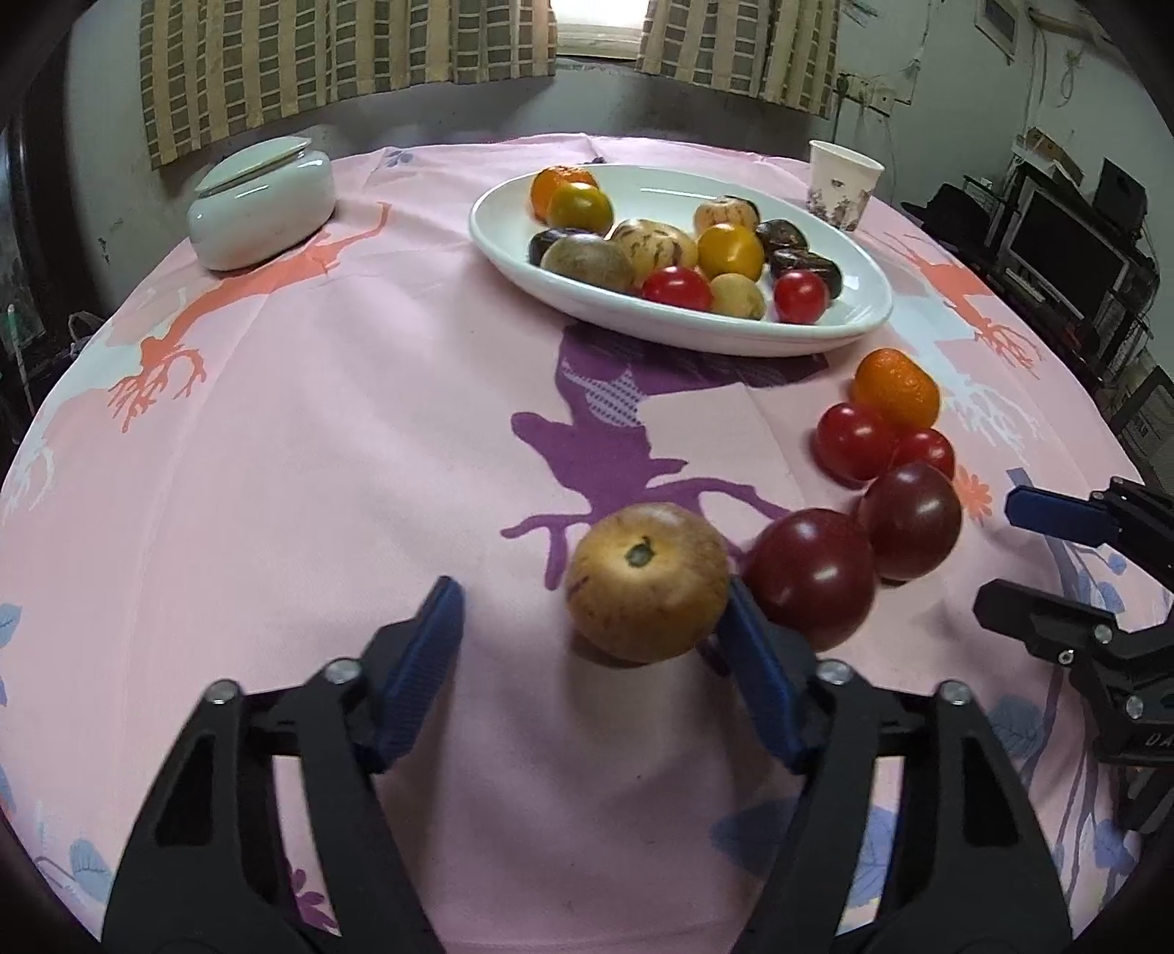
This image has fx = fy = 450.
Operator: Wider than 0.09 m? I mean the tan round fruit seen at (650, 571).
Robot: no
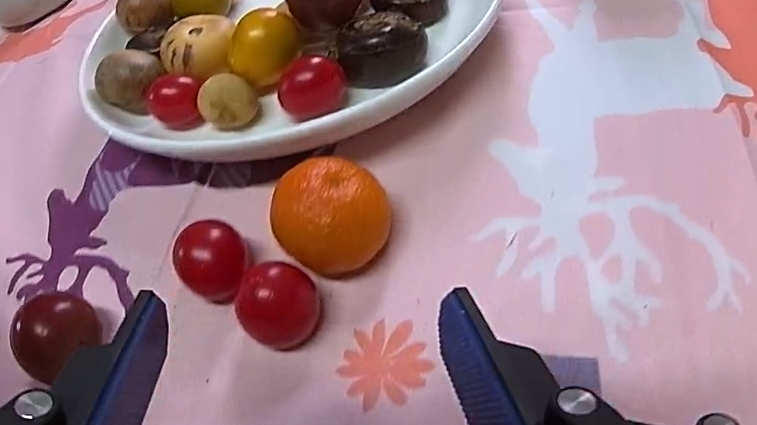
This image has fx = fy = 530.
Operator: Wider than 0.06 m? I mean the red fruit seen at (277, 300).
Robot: no
